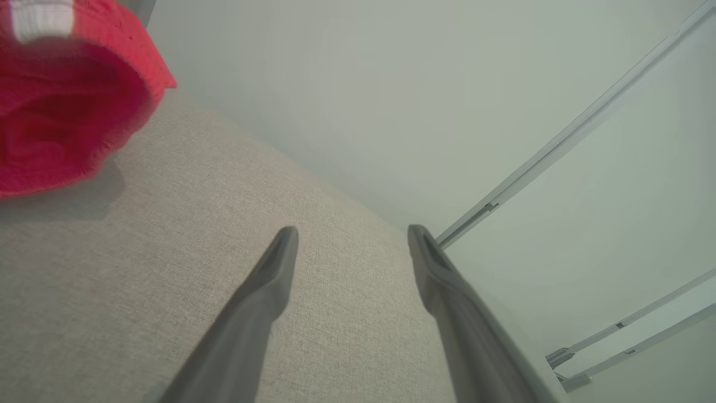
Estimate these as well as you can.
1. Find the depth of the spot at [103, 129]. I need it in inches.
approximately 6.2 inches
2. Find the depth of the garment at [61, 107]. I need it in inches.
approximately 6.0 inches
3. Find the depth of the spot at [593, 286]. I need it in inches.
approximately 41.4 inches
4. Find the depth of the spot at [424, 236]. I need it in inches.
approximately 3.7 inches
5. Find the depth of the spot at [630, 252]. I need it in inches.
approximately 38.0 inches
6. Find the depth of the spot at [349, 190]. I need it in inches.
approximately 31.6 inches
